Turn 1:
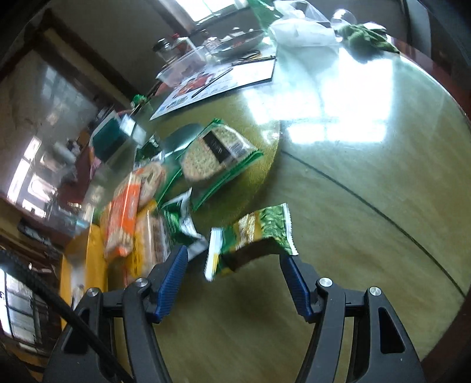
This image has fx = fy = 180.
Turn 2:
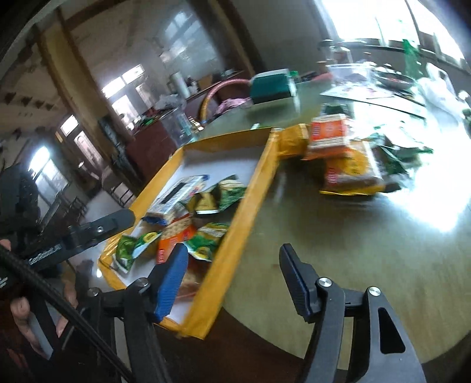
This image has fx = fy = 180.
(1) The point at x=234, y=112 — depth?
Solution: about 58.5 centimetres
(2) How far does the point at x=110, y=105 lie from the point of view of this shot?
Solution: about 93.1 centimetres
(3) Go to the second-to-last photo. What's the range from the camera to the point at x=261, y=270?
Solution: about 15.4 centimetres
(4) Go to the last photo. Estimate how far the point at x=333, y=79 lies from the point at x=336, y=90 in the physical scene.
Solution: about 13.5 centimetres
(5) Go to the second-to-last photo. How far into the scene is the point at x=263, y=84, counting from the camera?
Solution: about 24.8 centimetres
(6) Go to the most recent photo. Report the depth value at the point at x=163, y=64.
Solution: about 114.0 centimetres
